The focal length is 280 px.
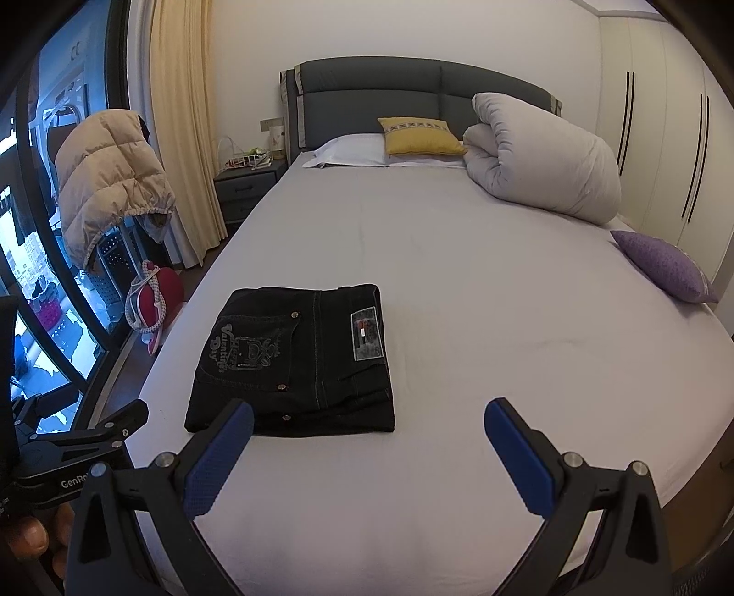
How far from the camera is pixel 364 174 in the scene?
107.5 cm

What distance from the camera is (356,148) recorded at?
1.25 m

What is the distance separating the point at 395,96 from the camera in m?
1.34

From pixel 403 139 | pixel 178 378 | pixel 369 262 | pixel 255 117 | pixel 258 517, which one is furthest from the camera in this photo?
pixel 255 117

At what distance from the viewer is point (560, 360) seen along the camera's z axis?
360 millimetres

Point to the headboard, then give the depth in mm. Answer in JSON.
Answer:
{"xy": [413, 83], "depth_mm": 1285}

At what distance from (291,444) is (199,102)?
1.93 metres

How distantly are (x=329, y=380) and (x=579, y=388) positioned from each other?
1.165 ft

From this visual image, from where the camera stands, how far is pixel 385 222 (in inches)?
27.43

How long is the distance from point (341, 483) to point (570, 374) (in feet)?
1.16

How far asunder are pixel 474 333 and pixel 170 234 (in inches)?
64.29

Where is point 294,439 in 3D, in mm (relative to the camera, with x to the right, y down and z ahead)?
(-81, 136, 283)

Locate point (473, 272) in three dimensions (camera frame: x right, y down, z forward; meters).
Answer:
(0.210, -0.089, 0.530)

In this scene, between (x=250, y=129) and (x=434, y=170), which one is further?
(x=250, y=129)

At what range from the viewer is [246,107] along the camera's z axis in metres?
1.40

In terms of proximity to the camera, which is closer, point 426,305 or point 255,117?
point 426,305

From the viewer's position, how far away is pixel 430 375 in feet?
1.15

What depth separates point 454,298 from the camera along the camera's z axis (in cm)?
46.7
